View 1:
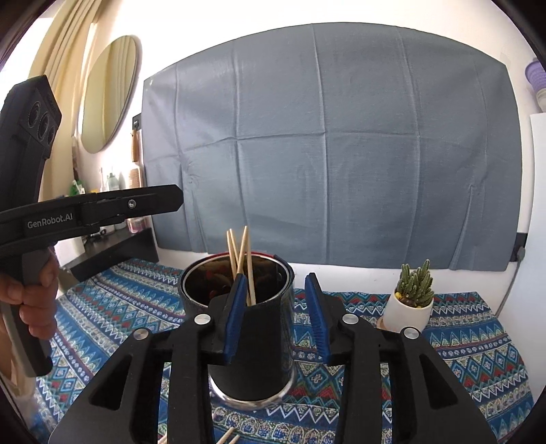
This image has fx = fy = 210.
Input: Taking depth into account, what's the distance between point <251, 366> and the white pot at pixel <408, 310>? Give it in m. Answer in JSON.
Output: {"value_m": 0.217}
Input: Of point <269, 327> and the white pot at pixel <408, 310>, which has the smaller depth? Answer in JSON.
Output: {"value": "point <269, 327>"}
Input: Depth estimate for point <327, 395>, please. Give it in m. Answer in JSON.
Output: {"value_m": 0.187}
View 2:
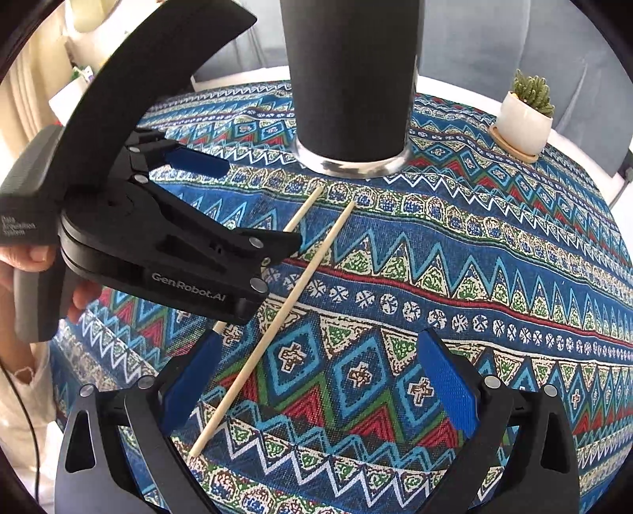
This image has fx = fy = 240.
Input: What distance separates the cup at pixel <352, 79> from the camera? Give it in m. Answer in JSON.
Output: {"value_m": 0.124}
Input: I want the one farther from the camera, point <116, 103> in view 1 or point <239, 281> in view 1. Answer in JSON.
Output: {"value": "point <116, 103> in view 1"}
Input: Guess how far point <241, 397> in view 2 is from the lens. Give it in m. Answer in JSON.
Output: {"value_m": 0.109}
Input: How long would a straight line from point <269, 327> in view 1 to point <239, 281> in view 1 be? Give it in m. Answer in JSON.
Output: {"value_m": 0.065}
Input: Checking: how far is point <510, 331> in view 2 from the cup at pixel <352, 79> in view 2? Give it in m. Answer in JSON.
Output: {"value_m": 0.190}
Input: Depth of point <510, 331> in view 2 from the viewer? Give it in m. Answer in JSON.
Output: {"value_m": 0.112}
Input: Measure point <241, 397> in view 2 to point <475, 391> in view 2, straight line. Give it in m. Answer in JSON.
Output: {"value_m": 0.108}
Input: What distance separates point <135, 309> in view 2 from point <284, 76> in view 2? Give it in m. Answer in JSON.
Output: {"value_m": 0.548}
